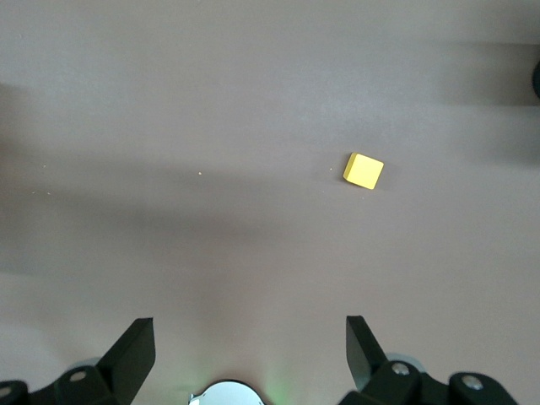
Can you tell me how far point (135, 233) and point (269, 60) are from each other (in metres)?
0.425

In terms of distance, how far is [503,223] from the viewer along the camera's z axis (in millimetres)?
608

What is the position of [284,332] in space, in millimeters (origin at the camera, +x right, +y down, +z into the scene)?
(27, 272, 687)

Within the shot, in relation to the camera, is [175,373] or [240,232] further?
[175,373]

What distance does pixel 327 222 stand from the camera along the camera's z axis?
631 millimetres

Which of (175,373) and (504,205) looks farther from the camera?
(175,373)

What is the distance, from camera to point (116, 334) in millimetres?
716

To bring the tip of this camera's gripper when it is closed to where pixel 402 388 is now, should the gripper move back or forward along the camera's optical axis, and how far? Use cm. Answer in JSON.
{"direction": "back", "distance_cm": 6.9}

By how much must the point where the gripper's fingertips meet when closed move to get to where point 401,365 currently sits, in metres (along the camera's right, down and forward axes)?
(0.052, -0.008, -0.061)

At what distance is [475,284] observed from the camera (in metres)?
0.637

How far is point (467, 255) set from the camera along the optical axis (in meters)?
0.626

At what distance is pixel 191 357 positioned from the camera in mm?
715

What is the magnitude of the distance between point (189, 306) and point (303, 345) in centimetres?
25.5

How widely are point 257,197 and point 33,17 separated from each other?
0.519 metres

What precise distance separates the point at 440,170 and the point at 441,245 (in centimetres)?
14.7

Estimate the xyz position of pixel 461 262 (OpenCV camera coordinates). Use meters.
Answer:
(0.367, 0.115, 0.630)

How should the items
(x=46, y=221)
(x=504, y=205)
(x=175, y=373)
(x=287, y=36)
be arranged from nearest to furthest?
(x=287, y=36)
(x=504, y=205)
(x=46, y=221)
(x=175, y=373)

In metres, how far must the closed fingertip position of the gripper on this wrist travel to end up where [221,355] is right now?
0.617

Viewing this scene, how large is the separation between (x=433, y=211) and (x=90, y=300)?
0.729m

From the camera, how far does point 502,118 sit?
1.871ft

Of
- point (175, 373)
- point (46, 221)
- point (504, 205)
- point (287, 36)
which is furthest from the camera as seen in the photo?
point (175, 373)

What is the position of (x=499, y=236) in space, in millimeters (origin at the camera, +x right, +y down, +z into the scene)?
(431, 62, 614)

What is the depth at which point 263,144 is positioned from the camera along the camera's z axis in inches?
23.90

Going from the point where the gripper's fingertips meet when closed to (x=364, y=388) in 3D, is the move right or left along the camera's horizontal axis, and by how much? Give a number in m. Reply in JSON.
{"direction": "right", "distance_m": 0.038}

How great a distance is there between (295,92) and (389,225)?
12.02 inches

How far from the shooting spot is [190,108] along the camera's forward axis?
601mm

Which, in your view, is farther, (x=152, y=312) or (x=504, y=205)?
(x=152, y=312)
